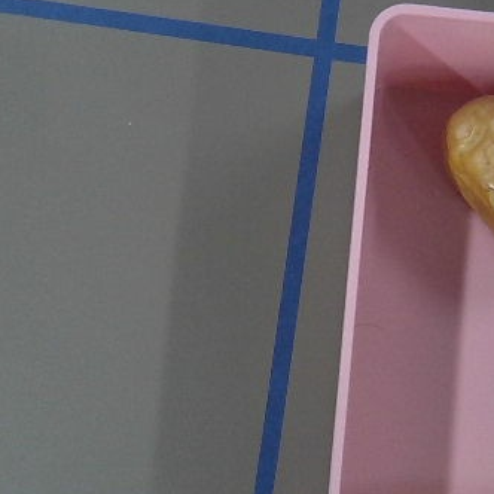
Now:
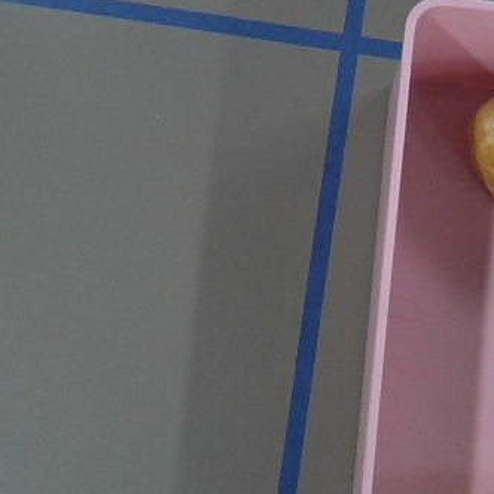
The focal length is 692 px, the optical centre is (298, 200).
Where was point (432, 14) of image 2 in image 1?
[398, 22]
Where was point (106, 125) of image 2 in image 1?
[78, 134]
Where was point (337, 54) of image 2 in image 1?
[310, 60]
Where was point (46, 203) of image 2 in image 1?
[18, 212]
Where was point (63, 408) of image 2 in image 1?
[36, 418]
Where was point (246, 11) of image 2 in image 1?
[219, 17]
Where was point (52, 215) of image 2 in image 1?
[24, 224]
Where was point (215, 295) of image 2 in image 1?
[188, 304]
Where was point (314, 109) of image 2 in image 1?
[288, 116]
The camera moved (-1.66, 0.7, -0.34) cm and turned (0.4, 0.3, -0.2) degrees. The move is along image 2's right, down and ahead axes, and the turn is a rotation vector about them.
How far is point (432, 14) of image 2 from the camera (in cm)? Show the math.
In image 1: (398, 22)
Lens distortion: small
With the camera's turn undone = (398, 22) rotated by (-0.4, -0.3, 0.2) degrees = (395, 28)
Shift in x = 395 - 432 = -37 px
Pixels from centre = 395 - 298 = 97 px
Depth = (focal length * move right - pixels from centre * move ahead) / shift = (692 * (-1.66) - 97 * (-0.34)) / (-37) = (-1148.72 - (-32.98)) / (-37) = -1115.74 / (-37) = 30.2 cm
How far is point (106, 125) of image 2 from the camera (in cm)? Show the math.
In image 1: (78, 134)
Lens distortion: small
With the camera's turn undone = (78, 134) rotated by (-0.4, -0.3, 0.2) degrees = (74, 138)
Shift in x = 74 - 106 = -32 px
Pixels from centre = 74 - 298 = -224 px
Depth = (focal length * move right - pixels from centre * move ahead) / shift = (692 * (-1.66) - (-224) * (-0.34)) / (-32) = (-1148.72 - 76.16) / (-32) = -1224.88 / (-32) = 38.3 cm
